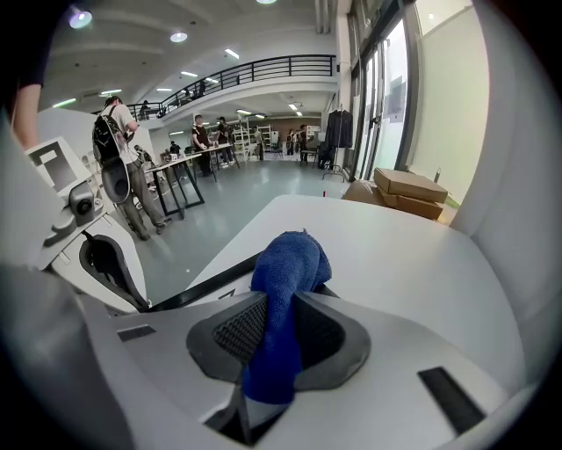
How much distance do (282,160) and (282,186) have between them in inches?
93.14

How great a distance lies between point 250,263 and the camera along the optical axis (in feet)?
0.550

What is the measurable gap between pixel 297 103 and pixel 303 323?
5494mm

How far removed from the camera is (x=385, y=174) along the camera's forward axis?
1.301ft

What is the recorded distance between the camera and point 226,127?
341.8 cm

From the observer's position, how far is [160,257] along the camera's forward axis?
1072 millimetres

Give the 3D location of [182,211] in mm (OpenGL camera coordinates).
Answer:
(-1408, 184, -1605)

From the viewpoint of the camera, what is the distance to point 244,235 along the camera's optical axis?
0.216 m

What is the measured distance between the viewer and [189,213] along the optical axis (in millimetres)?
1736

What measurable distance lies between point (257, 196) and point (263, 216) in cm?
190.7

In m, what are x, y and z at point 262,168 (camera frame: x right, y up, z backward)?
(-0.563, 1.591, -3.558)

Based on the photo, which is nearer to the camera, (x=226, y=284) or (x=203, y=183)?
(x=226, y=284)

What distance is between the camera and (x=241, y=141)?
157.25 inches

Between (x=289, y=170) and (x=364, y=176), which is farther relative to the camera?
(x=289, y=170)

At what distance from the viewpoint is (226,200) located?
2006mm

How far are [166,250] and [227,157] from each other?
3.621 metres

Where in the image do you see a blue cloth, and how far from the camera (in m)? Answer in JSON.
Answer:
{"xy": [288, 264], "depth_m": 0.109}

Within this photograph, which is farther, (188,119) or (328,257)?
(188,119)
